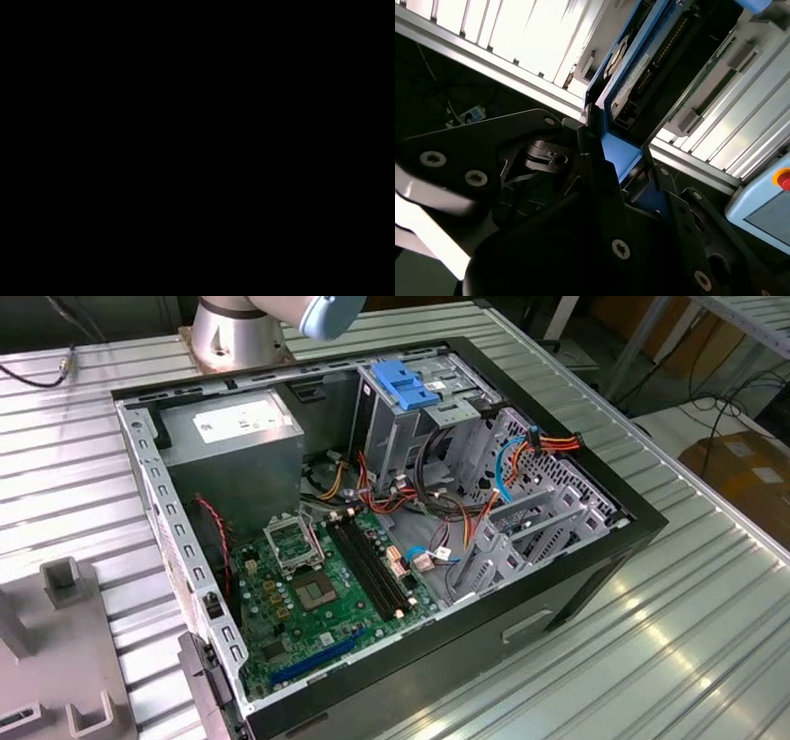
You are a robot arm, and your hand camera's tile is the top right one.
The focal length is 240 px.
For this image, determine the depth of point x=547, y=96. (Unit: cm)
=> The camera is separated from point x=547, y=96 by 37.8 centimeters.
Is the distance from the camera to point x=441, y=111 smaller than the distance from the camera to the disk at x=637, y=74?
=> nope
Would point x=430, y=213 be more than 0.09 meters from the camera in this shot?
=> nope
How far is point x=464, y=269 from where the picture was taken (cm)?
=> From the viewpoint of this photo, point x=464, y=269 is 6.1 centimeters away.
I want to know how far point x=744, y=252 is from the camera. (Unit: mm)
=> The depth of point x=744, y=252 is 96 millimeters.
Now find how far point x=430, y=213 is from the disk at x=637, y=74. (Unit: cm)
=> Taking depth into account, the disk at x=637, y=74 and point x=430, y=213 are 10.9 centimeters apart.
